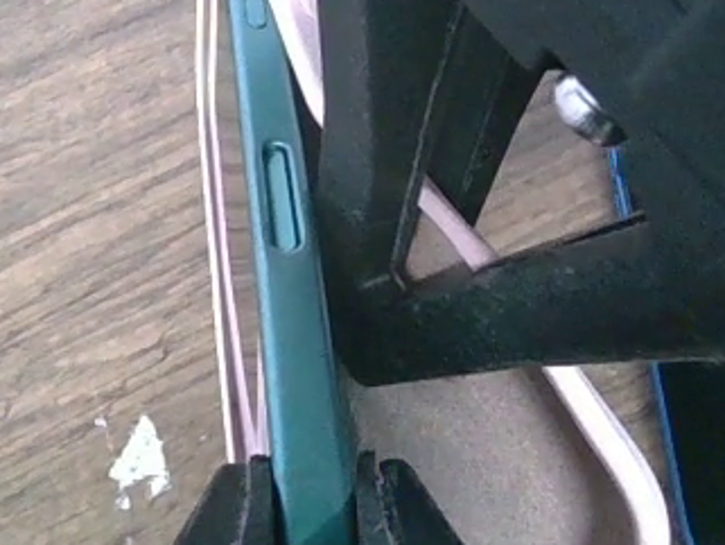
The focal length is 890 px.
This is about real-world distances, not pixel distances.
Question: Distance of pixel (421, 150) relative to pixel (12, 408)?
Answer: 17.2 cm

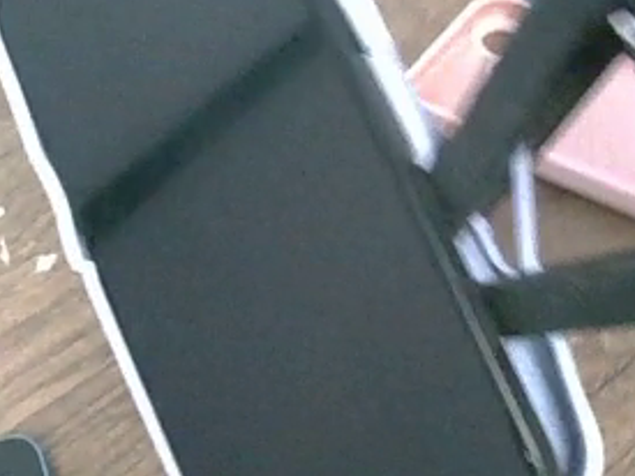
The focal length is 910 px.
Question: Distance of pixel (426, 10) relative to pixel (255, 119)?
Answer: 26.6 cm

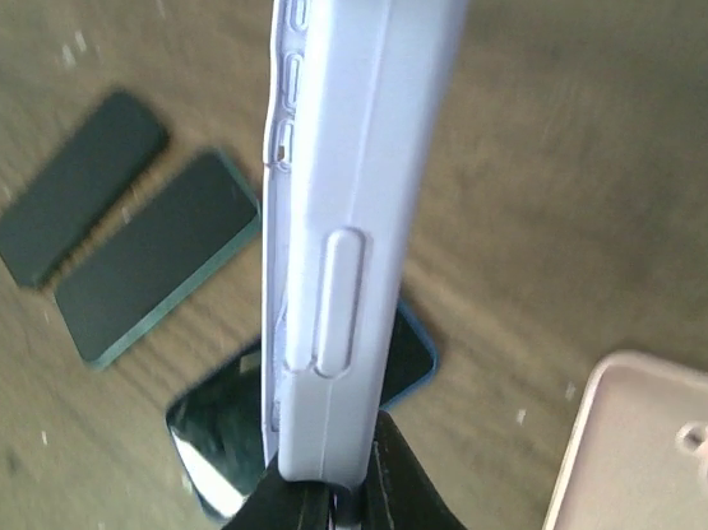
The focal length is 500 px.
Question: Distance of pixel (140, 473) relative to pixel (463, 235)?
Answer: 22.4 cm

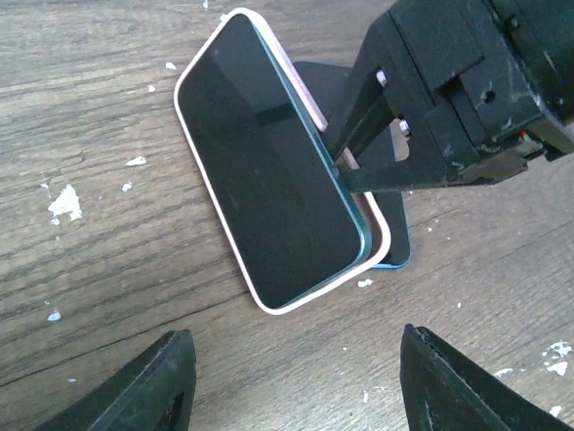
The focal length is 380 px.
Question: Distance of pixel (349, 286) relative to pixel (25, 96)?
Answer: 21.6 cm

